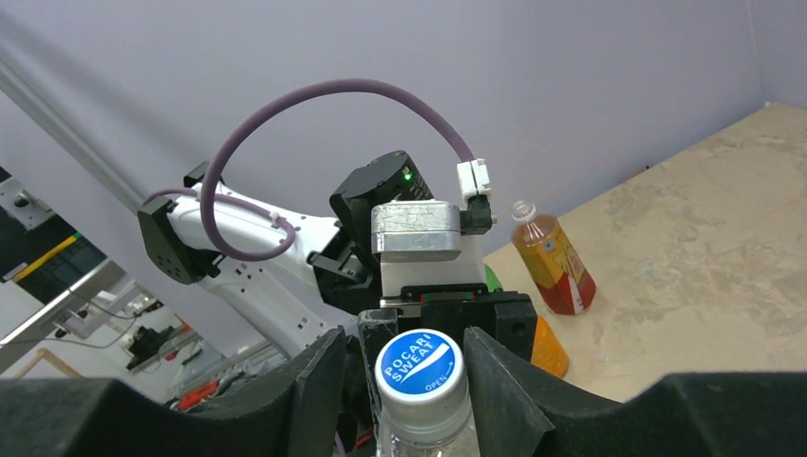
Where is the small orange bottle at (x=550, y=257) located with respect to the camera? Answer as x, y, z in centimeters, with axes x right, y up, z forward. (18.1, -3.1, 53.5)
